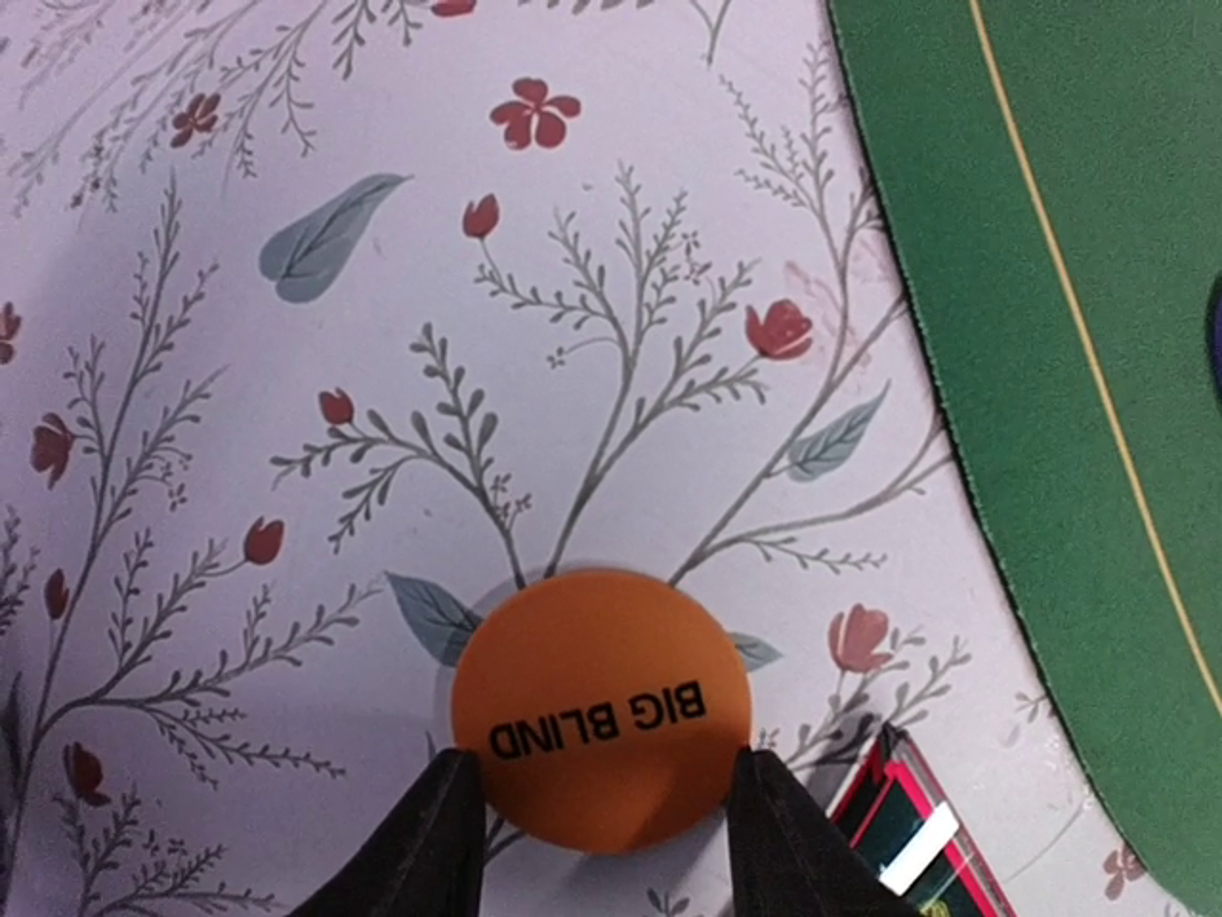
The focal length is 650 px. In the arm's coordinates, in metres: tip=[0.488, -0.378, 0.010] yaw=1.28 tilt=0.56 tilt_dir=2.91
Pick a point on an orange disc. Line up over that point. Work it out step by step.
Orange disc: pixel (600, 705)
Where the gripper would land: (607, 777)
Offset right in the image ≈ -0.001 m
Offset up in the image ≈ 0.012 m
Image right, in the arm's axes = (cos(yaw), sin(yaw)) = (cos(1.28), sin(1.28)) = (0.287, 0.958)
Image up, in the arm's axes = (-sin(yaw), cos(yaw)) = (-0.958, 0.287)
Move = offset right × image right + offset up × image up = -0.001 × (0.287, 0.958) + 0.012 × (-0.958, 0.287) = (-0.012, 0.002) m
Goal = tip + move = (0.488, -0.378) + (-0.012, 0.002) = (0.476, -0.376) m
Distance to move = √((-0.012)² + 0.002²) = 0.012 m
Lined up before the move (within 0.02 m)? 0.012 < 0.02, so yes
